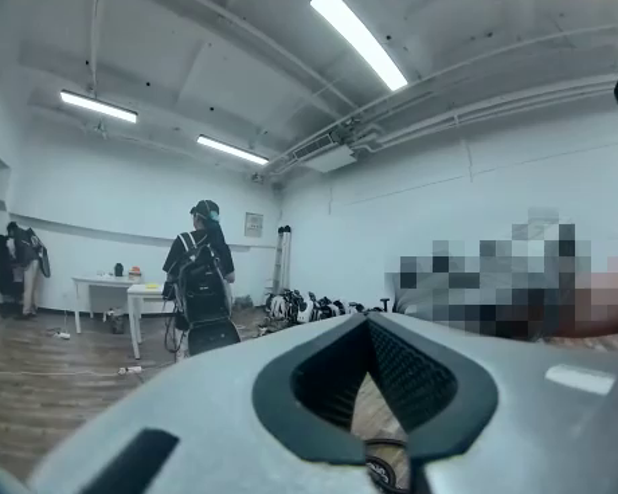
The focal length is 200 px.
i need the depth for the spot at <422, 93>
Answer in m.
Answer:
About 2.00 m from the camera.
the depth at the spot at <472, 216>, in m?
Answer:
Maybe 2.10 m.
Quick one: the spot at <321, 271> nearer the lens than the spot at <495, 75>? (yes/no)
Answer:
no
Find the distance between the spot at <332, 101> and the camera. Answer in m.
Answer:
About 2.67 m from the camera.
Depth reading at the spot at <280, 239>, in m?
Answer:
Maybe 5.34 m.
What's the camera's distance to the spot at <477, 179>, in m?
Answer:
Estimated at 2.01 m.
